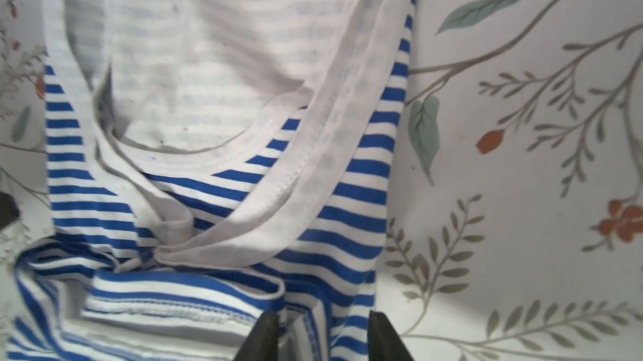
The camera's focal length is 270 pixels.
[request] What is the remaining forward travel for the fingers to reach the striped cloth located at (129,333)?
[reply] 0.015 metres
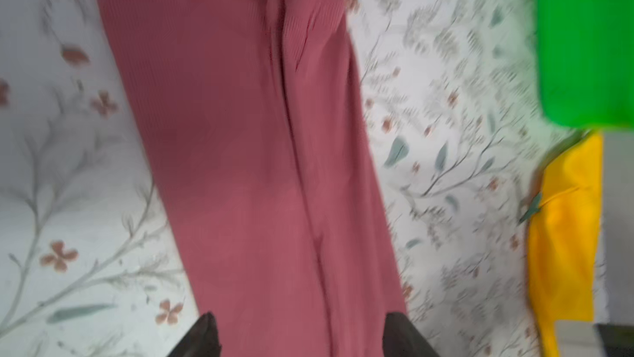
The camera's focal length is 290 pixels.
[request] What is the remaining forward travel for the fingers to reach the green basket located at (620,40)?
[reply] 0.267 metres
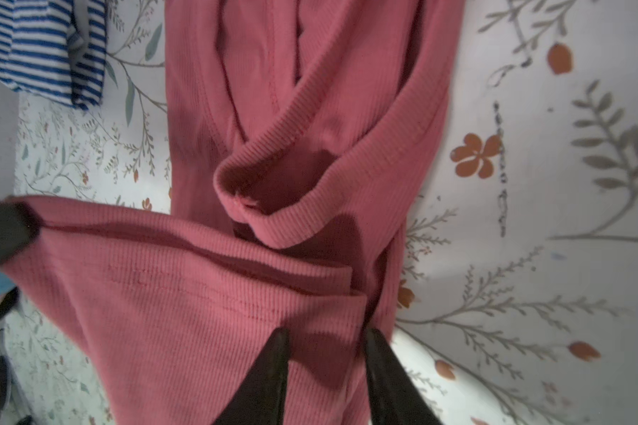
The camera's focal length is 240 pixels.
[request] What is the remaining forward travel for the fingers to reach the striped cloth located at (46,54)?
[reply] 0.186 metres
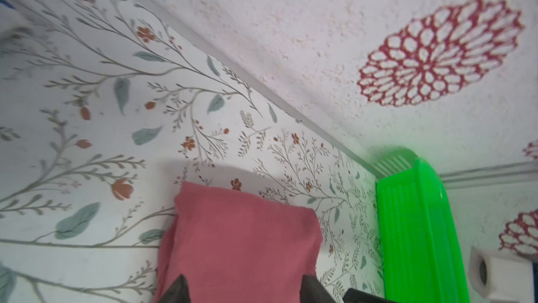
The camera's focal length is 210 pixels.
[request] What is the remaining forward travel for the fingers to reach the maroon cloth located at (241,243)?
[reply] 0.085 metres
